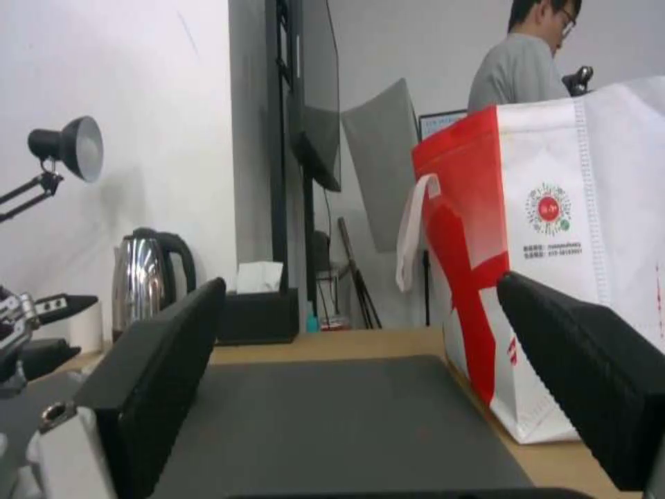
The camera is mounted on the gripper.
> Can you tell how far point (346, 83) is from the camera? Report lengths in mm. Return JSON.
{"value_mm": 3072}
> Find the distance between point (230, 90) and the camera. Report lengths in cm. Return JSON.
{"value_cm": 94.9}
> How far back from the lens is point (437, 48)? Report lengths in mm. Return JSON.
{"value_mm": 2891}
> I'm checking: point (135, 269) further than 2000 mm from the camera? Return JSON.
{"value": false}
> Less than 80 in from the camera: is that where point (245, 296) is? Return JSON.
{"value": true}
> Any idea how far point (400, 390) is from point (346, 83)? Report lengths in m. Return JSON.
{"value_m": 2.859}
